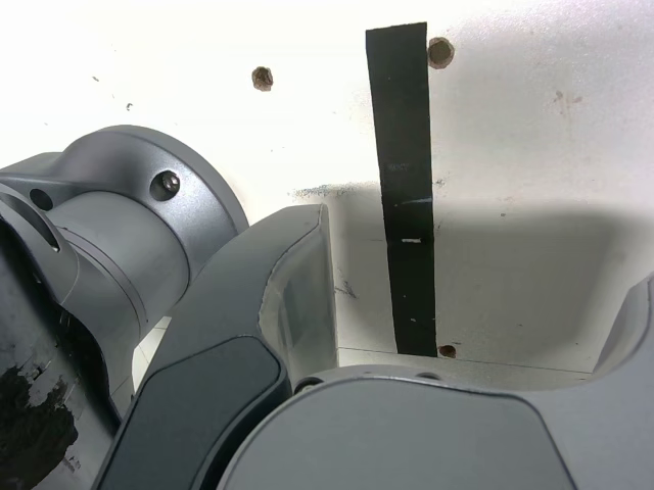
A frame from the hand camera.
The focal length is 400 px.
<question>Quick one: depth of the surface at column 549, row 218 in cm? Just the number.</question>
<answer>14.8</answer>
<question>depth from camera for the surface at column 206, row 63
[cm] Just the number.</question>
<answer>15.2</answer>
<question>Please tell me the depth of the surface at column 327, row 26 as seen from the camera. [cm] Just the number.</question>
<answer>13.4</answer>
<question>Less than 30 cm between the lens and the surface at column 169, row 134?</question>
<answer>yes</answer>
<question>I'd like to know the distance between the surface at column 239, row 207 and the surface at column 206, row 63. [cm] Just the number.</question>
<answer>6.1</answer>
<question>Which is closer to where the photo was taken from, the surface at column 239, row 207 or the surface at column 296, row 72?</question>
<answer>surface at column 296, row 72</answer>
<question>How long would a straight line from the surface at column 327, row 26 to the surface at column 209, row 339 be in cm? Just the number.</question>
<answer>11.1</answer>
